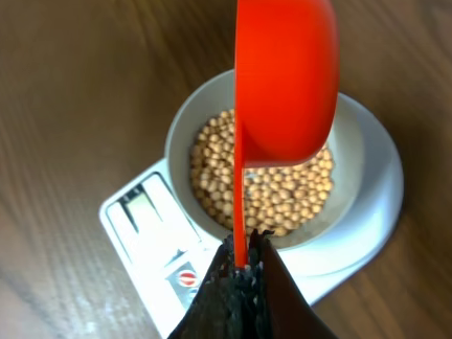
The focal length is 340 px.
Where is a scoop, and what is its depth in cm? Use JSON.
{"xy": [287, 49], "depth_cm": 8.7}
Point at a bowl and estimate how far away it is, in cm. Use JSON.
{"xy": [210, 99], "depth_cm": 23.3}
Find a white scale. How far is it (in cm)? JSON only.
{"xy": [166, 249], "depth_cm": 25.8}
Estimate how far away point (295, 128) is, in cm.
9.3
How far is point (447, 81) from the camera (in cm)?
29.7
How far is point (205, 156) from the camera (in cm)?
23.9
